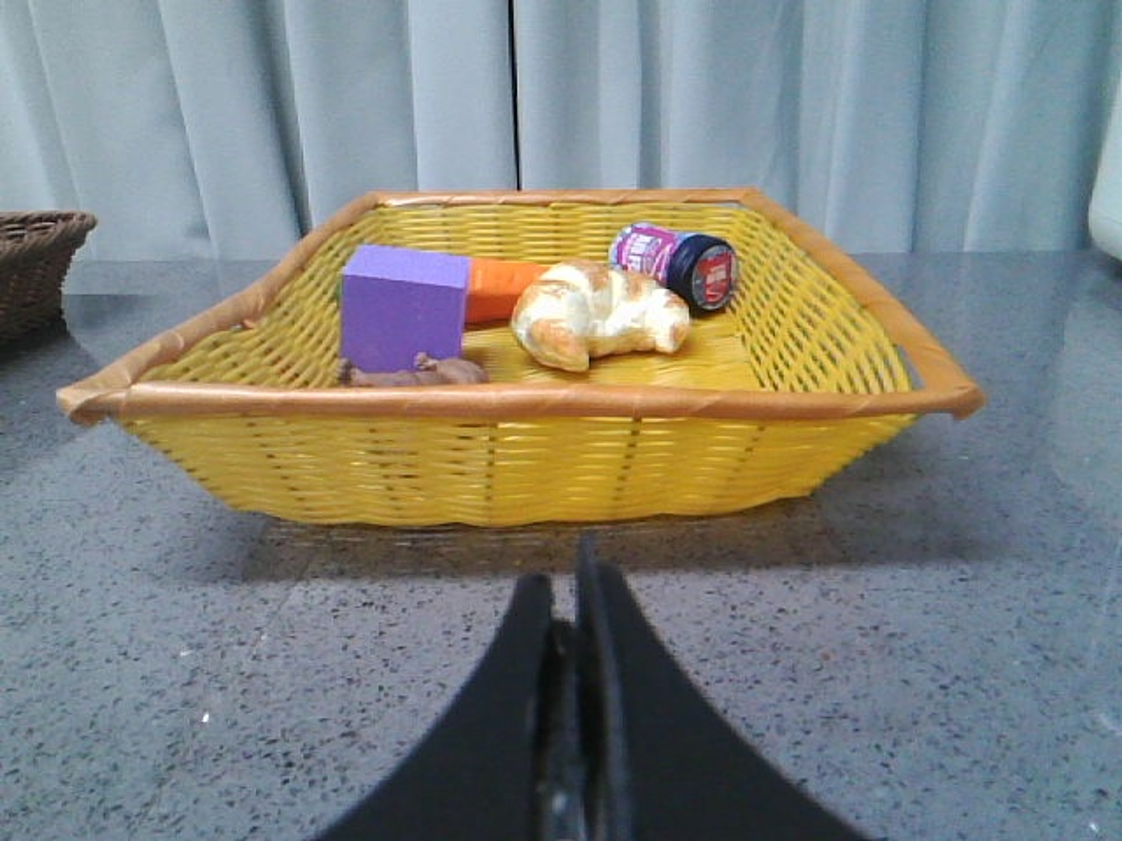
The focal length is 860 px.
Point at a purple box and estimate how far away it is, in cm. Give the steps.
Pixel: (404, 305)
Edge pixels: (340, 305), (464, 316)
Size in pixels = sqrt((464 - 340)^2 + (316 - 305)^2) = 124 px
Real size: about 6.0 cm
Distance = focal length * real size / size in pixels = 860 * 6.0 / 124 = 41.6 cm
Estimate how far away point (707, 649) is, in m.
0.26
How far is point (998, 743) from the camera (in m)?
0.23
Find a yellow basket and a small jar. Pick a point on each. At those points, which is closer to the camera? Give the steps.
Yellow basket: pixel (754, 442), depth: about 27.9 cm
Small jar: pixel (691, 263), depth: about 51.9 cm
Compare the depths: 27.9 < 51.9
Closer: yellow basket
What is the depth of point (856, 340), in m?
0.36
